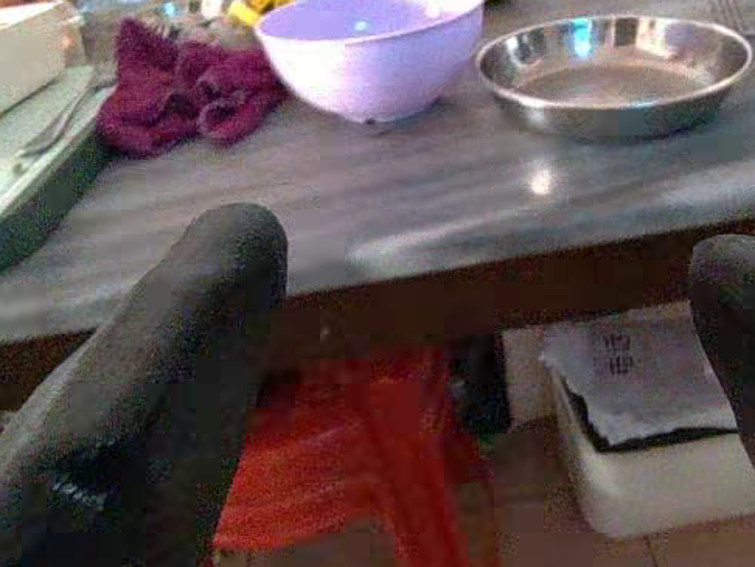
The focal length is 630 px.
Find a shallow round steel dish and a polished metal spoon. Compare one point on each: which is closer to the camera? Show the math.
Shallow round steel dish: pixel (594, 76), depth ≈ 39.4 cm
Polished metal spoon: pixel (726, 6), depth ≈ 51.5 cm
Comparison: 39.4 < 51.5
Closer: shallow round steel dish
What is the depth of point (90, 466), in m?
0.055
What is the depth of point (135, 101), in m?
0.393
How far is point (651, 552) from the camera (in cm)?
85.1
